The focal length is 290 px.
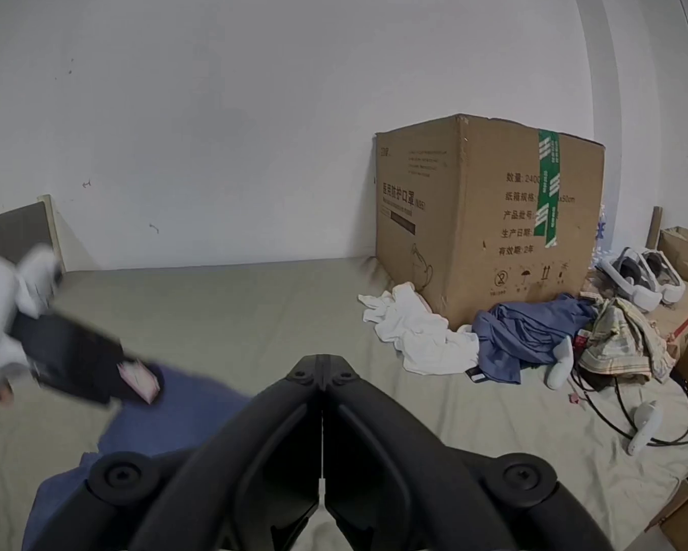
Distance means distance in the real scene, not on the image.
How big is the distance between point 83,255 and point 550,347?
1.753 meters

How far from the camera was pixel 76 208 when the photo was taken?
897mm

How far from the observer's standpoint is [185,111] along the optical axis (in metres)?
0.860

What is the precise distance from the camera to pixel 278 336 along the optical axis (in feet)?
2.167

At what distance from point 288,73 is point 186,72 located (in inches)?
15.96

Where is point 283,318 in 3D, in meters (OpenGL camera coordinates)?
(-0.155, -0.112, -0.731)

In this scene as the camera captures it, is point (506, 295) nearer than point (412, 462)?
No

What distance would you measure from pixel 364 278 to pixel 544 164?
65.3 centimetres

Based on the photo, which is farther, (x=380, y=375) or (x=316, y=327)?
(x=316, y=327)

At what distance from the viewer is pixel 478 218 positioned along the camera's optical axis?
0.554 m

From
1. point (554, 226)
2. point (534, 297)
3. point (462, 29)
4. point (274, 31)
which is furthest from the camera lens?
point (462, 29)

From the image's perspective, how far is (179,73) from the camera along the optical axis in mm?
793

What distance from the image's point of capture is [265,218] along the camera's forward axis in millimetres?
1083

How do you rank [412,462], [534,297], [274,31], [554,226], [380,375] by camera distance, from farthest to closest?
[274,31] → [534,297] → [554,226] → [380,375] → [412,462]

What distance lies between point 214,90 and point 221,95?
0.037m

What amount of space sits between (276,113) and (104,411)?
1.044 metres

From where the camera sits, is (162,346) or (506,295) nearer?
(162,346)

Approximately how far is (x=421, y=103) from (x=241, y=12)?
0.811 meters

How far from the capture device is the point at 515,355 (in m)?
0.536

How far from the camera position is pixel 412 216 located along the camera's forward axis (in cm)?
78.0

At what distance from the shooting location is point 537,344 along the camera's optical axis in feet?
1.821

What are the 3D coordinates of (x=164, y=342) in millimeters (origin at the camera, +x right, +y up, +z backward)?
(-421, -172, -594)

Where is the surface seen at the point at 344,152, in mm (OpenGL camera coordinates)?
(6, 466, -1036)
